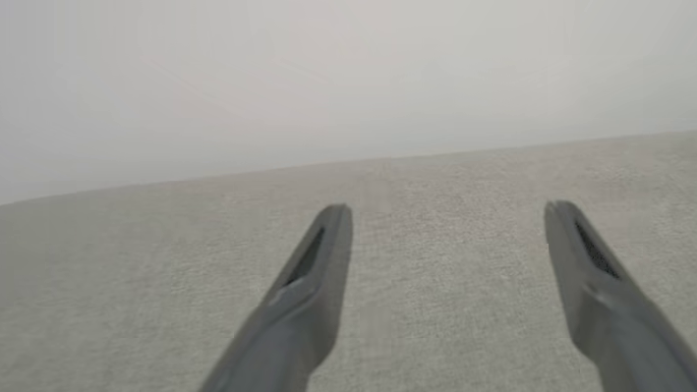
> In this picture, how far from the camera is the spot at pixel [115, 219]?
397 mm
> i need the depth for the spot at pixel [203, 236]
356 mm
> which is deeper the spot at pixel [506, 193] or the spot at pixel [133, 203]
the spot at pixel [133, 203]
> How far apart, point to point, are the spot at pixel [166, 324] and the spot at pixel [669, 232]?
301 mm
> i need the depth for the spot at pixel [310, 89]
560 mm
> Calculate the distance from the spot at pixel [115, 219] to the spot at pixel [506, 193].
287 mm
> Give me the depth of the spot at pixel [166, 324].
289 mm
> Length of the straight line joining the spot at pixel [203, 236] and the spot at pixel [133, 203]?
92 mm
